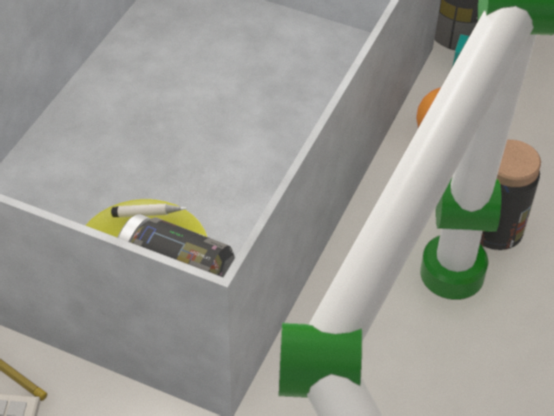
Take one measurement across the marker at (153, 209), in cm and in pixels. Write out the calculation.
Real span: about 8.5 cm
Edges: (111, 212), (186, 208)
Span in pixels = sqrt((186 - 111)^2 + (212 - 208)^2) = 75 px
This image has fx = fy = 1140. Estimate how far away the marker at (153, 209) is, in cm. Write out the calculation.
Distance from the camera = focal length * real span / span in pixels = 1140 * 8.5 / 75 = 129.2 cm
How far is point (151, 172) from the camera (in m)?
1.326
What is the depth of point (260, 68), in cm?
144.3
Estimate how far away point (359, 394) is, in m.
0.798
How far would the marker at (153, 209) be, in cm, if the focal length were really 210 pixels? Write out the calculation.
Distance from the camera = focal length * real span / span in pixels = 210 * 8.5 / 75 = 23.8 cm
